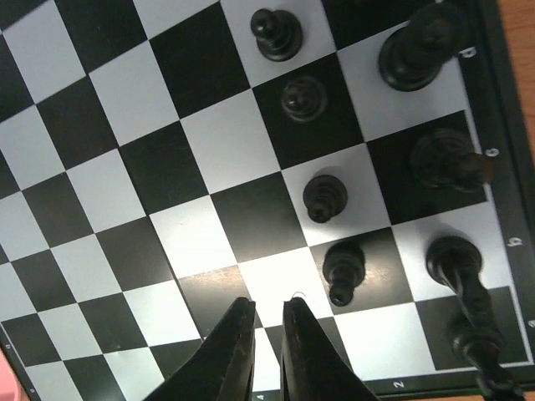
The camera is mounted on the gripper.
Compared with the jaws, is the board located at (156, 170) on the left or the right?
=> Left.
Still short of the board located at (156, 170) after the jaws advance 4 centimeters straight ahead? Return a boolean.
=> True
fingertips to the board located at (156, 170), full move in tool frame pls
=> Left by 48 millimeters / up by 24 millimeters / forward by 56 millimeters.
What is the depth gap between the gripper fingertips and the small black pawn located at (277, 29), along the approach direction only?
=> 33 millimeters.
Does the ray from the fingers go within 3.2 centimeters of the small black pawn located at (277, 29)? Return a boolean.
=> False
